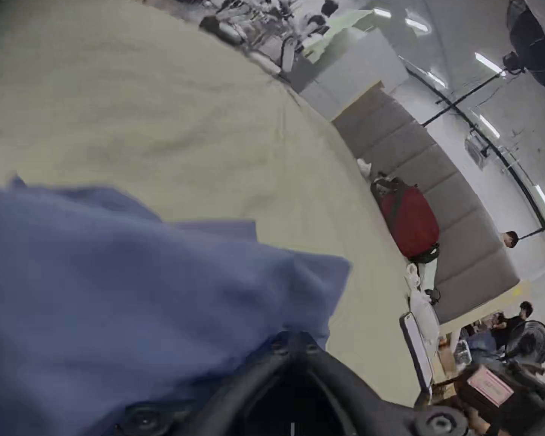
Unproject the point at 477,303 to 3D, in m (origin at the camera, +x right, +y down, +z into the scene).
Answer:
(0.691, 0.269, 0.455)

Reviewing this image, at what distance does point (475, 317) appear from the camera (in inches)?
16.94

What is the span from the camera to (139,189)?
5.39 inches

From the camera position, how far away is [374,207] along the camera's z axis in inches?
25.59

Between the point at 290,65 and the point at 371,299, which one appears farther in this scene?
the point at 290,65

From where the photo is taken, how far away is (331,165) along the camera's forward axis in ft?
1.778

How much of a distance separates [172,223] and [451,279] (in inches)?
32.72

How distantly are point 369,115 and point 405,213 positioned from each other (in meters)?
0.607

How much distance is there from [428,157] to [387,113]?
1.046 feet

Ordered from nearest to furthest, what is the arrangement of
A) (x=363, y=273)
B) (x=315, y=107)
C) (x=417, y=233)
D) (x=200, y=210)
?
(x=200, y=210)
(x=363, y=273)
(x=417, y=233)
(x=315, y=107)

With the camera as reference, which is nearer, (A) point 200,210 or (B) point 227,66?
(A) point 200,210

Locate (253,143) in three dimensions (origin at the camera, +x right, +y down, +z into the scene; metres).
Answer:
(-0.028, -0.107, 0.299)

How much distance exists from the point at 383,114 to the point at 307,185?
2.800ft

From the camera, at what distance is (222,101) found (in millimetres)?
315

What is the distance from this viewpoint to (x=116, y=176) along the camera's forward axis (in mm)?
128

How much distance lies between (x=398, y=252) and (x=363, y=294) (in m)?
0.401

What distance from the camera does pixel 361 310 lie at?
0.247m

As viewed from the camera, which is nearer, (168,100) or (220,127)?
(168,100)

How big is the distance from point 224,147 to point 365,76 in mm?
3370

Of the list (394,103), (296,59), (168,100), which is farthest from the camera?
(296,59)

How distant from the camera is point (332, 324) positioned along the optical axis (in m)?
0.193

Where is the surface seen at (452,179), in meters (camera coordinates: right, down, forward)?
(0.674, -0.170, 0.618)

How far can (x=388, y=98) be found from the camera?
879mm
